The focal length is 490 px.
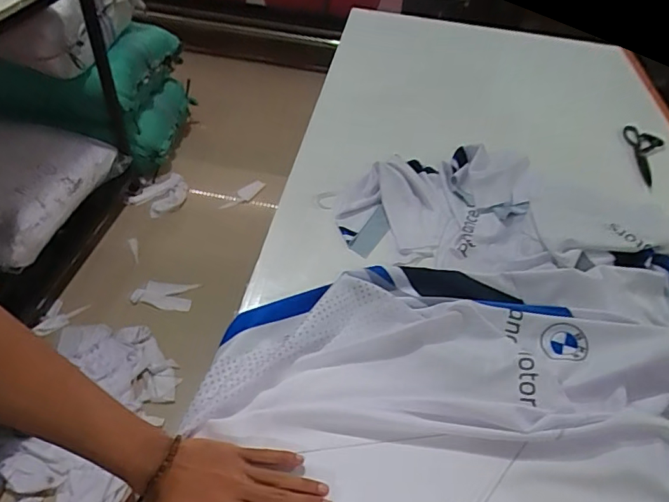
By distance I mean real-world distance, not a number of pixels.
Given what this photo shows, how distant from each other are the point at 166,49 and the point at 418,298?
6.767 ft

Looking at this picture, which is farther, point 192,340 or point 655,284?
point 192,340

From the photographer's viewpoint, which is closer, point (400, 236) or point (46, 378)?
point (46, 378)

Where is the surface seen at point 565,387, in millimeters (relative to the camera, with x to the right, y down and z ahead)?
(271, 161, 574)

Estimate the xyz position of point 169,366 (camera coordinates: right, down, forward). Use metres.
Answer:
(-0.489, 0.342, 1.443)

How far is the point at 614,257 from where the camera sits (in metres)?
0.669

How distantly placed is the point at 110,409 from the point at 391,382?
298mm

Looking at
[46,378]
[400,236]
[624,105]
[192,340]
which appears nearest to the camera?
[46,378]

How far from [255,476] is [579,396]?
14.94 inches

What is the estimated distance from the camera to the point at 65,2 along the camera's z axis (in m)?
1.675

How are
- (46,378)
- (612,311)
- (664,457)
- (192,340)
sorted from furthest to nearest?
(192,340)
(612,311)
(664,457)
(46,378)

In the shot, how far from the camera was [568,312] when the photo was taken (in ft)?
2.063

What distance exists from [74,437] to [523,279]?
1.816 feet

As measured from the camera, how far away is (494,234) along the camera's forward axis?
73.2cm

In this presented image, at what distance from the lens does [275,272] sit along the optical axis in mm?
703

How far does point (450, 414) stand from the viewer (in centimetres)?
54.2

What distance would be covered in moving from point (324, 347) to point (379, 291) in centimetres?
10.6

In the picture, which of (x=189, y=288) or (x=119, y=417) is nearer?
(x=119, y=417)

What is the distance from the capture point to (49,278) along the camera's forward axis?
69.69 inches

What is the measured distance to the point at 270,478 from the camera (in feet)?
1.549

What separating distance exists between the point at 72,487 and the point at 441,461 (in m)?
1.055

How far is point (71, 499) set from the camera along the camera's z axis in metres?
1.169

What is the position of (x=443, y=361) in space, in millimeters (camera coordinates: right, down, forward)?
(131, 134, 591)
